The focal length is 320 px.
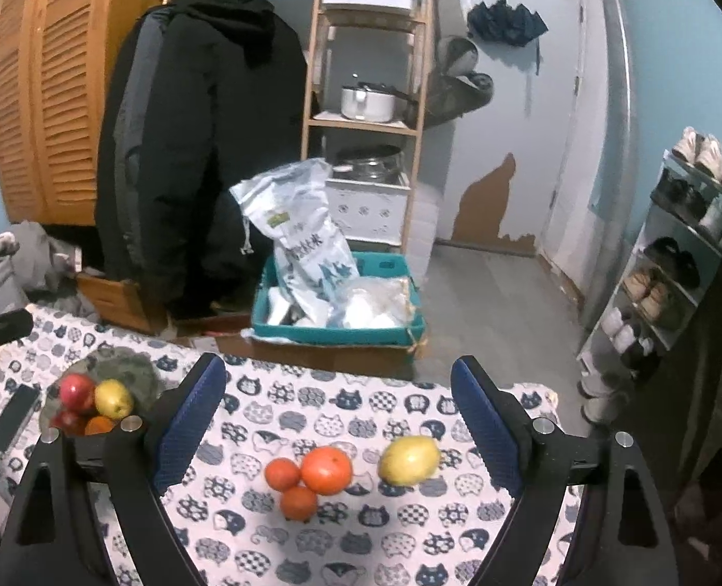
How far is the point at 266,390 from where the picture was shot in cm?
45.9

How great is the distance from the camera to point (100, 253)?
89.9cm

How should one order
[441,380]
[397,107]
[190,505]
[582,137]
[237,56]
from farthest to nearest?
[582,137] → [441,380] → [397,107] → [237,56] → [190,505]

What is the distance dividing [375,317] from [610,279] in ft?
3.854

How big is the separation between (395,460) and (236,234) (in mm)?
573

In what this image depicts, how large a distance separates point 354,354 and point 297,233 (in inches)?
11.18

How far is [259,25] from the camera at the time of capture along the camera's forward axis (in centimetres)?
54.4

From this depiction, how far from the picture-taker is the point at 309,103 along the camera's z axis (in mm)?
686

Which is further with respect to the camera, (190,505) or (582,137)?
(582,137)

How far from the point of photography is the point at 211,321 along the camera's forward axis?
0.881 metres

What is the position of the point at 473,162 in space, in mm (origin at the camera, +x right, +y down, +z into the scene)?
(589, -663, 1483)

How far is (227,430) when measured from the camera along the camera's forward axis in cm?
38.6

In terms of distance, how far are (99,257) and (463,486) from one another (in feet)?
4.251

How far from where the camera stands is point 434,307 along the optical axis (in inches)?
51.52

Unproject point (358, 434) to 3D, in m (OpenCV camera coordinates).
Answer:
(-0.002, 0.203, 0.429)

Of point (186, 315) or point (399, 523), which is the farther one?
point (186, 315)

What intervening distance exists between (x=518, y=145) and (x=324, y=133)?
108.1 centimetres

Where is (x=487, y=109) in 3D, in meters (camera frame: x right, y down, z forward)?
(0.649, -0.896, 1.312)

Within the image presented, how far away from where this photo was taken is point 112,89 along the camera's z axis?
469 mm

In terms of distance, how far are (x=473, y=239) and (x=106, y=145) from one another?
1.754 m

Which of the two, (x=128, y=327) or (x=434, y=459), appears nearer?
(x=434, y=459)

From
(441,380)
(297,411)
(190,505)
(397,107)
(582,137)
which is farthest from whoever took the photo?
(582,137)

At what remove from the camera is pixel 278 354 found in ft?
2.131
